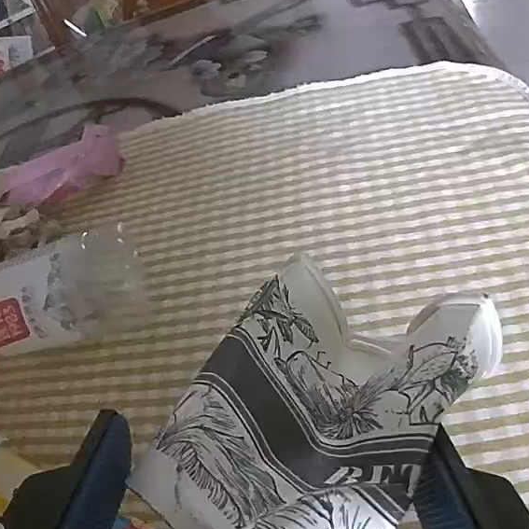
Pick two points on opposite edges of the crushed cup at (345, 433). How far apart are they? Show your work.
Actual span ~ 4.8 cm
Edges: (217, 346), (417, 482)
Span in the image = sqrt((417 - 217)**2 + (482 - 346)**2) = 242 px
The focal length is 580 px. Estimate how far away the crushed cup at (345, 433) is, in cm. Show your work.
Distance from the camera = focal length * actual span / span in the image = 580 * 4.8 / 242 = 11.5 cm
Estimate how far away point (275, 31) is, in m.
0.558
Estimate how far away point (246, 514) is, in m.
0.104
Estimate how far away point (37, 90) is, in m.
0.672
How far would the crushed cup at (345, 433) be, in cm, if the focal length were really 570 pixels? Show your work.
Distance from the camera = focal length * actual span / span in the image = 570 * 4.8 / 242 = 11.3 cm
